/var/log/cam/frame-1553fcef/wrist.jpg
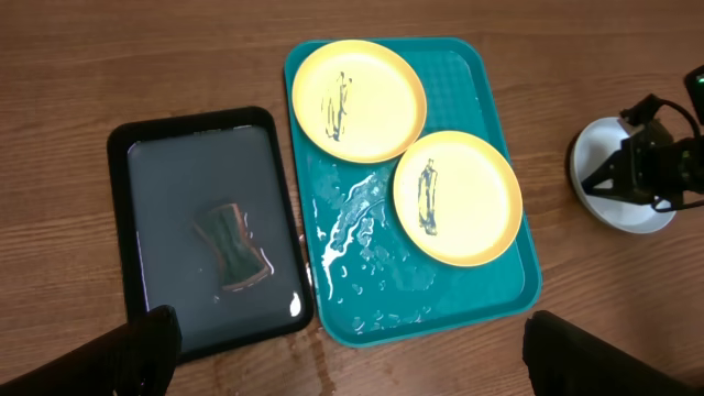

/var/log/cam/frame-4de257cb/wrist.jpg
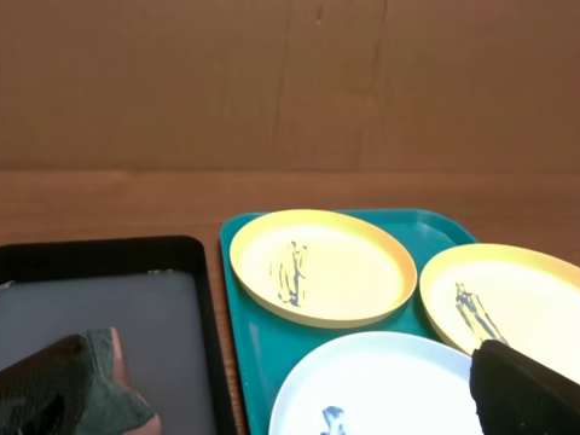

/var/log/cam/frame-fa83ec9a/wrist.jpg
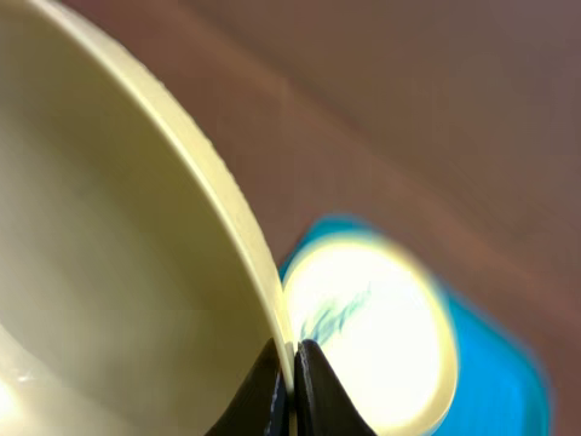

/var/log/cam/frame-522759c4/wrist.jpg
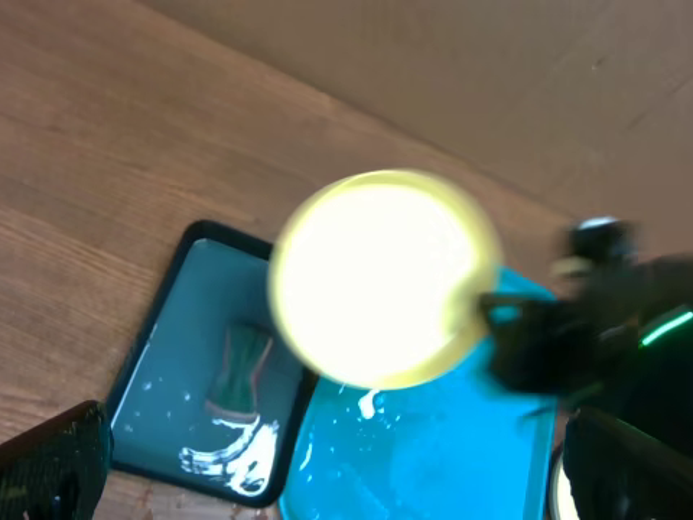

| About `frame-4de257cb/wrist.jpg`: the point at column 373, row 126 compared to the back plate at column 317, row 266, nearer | The back plate at column 317, row 266 |
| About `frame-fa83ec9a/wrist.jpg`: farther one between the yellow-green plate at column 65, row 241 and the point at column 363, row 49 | The point at column 363, row 49 |
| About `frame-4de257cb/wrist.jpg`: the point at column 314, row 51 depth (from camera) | 22.5 inches |
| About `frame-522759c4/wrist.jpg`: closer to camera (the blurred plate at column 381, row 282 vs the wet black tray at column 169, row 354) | The blurred plate |
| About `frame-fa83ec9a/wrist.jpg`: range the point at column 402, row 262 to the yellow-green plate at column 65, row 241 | 14.1 inches |
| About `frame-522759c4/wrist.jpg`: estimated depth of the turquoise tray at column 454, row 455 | 21.9 inches |
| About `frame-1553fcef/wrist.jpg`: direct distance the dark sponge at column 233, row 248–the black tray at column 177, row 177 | 4.4 inches |
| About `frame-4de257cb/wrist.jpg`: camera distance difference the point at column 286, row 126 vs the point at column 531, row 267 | 7.9 inches |
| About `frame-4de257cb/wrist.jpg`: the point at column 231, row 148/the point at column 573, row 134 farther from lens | The point at column 573, row 134 |
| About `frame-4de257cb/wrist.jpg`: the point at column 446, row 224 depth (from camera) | 20.2 inches |
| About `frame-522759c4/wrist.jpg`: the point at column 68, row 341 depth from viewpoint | 18.6 inches |
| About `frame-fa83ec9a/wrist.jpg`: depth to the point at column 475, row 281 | 18.3 inches |
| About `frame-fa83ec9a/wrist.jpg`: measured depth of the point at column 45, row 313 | 5.3 inches |
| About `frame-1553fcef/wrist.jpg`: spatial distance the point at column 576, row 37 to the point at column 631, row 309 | 18.1 inches |
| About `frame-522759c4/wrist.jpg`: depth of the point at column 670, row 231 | 29.7 inches |
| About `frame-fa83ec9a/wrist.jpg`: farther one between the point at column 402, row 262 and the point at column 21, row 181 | The point at column 402, row 262 |
